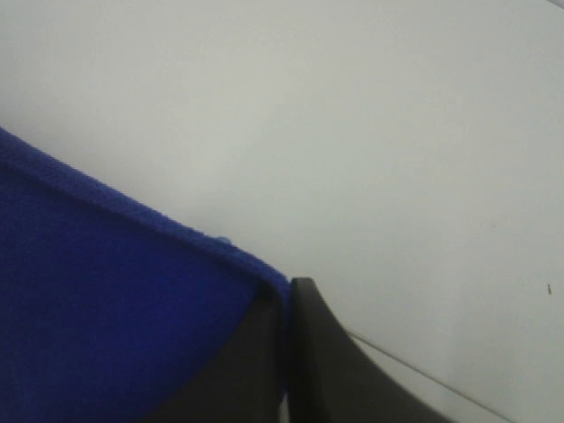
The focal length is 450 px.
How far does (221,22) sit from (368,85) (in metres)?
0.109

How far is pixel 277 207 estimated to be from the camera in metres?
0.236

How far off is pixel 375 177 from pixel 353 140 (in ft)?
0.095

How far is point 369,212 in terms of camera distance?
253 millimetres

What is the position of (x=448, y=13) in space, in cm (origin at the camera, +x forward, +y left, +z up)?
(39.6, -14.8, 17.5)

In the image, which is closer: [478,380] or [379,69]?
[478,380]

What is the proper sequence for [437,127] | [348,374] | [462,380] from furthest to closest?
[437,127]
[462,380]
[348,374]

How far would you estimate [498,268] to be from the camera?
0.837 feet

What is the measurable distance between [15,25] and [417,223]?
0.812ft

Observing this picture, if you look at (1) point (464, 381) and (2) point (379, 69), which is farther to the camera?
(2) point (379, 69)

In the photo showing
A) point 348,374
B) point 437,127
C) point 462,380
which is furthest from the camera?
point 437,127

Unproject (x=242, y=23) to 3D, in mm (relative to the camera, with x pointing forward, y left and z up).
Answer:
(304, 27, 128)

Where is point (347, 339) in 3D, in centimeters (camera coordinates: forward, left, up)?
(8.8, -1.3, -2.5)

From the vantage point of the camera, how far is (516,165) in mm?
310

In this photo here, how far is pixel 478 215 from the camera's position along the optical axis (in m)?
0.275

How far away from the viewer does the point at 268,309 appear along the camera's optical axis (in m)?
0.099

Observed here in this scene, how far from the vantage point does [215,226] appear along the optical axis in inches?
8.60

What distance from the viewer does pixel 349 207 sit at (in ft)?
0.821

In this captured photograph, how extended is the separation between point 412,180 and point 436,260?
0.178ft

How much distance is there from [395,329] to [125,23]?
23.2cm

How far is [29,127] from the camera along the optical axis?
216 mm

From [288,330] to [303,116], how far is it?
191mm
